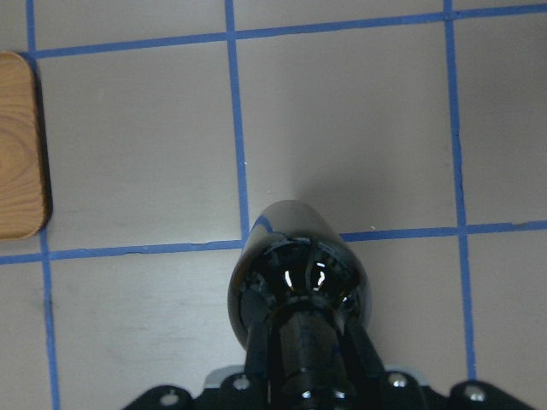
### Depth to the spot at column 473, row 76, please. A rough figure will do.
444 millimetres

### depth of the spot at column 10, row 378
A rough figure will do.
483 millimetres

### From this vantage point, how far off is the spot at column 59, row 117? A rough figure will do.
477 millimetres

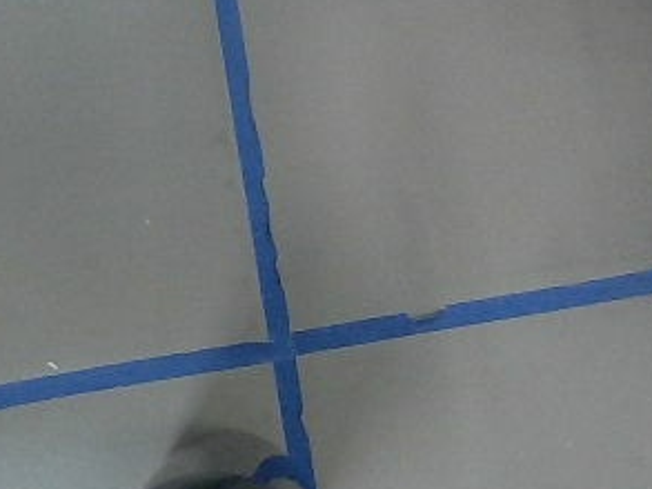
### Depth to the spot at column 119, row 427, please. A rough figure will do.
427 millimetres

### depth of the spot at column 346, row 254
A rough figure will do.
438 millimetres

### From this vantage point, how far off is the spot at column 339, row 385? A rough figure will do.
434 millimetres

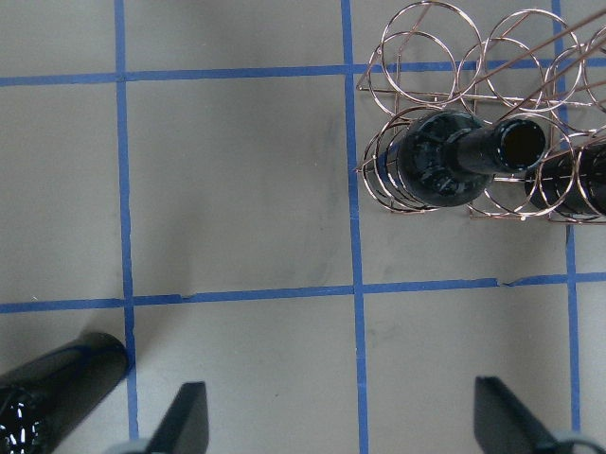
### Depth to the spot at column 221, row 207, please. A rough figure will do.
467 millimetres

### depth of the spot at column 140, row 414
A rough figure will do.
464 millimetres

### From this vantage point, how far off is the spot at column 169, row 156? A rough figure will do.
464 millimetres

